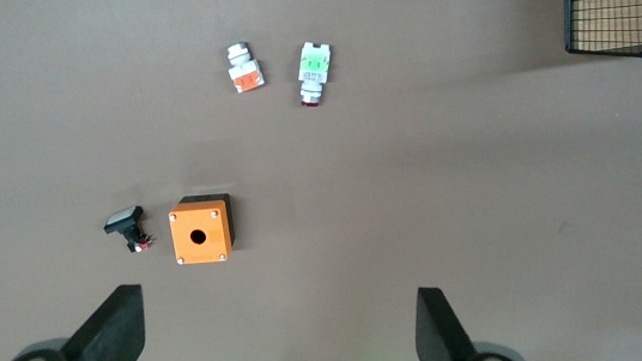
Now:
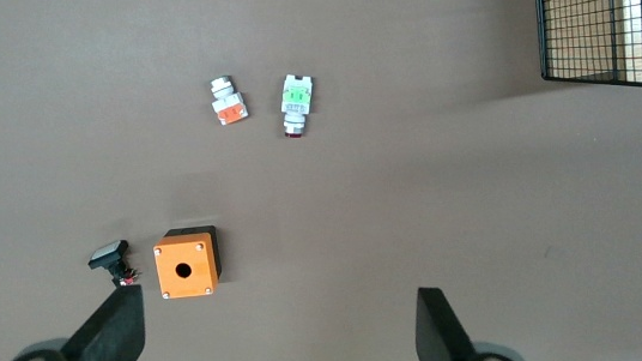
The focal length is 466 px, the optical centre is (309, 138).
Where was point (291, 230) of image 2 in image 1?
[305, 200]
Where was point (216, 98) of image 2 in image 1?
[232, 65]
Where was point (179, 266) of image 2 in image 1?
[193, 233]
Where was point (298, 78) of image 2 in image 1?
[316, 46]
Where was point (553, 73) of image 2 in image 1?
[578, 46]
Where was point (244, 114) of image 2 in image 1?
[261, 82]
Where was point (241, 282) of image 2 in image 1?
[255, 249]
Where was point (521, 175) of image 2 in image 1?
[540, 150]
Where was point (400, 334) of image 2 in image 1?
[411, 304]
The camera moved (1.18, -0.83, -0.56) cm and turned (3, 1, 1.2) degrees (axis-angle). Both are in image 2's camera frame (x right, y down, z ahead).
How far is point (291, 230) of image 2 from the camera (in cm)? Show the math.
Match in image 1: (305, 200)
Lens distortion: small
With the camera's turn undone = (305, 200) rotated by (-3, -1, -1.2) degrees = (298, 225)
Disparity in x = 298 - 291 = 7 px, too small to triangulate
Depth by eye ≈ 68.5 cm
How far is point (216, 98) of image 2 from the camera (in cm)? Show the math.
Match in image 1: (232, 65)
Lens distortion: small
With the camera's turn undone = (232, 65) rotated by (-3, -1, -1.2) degrees = (223, 91)
Disparity in x = 223 - 216 = 7 px, too small to triangulate
Depth by eye ≈ 62.8 cm
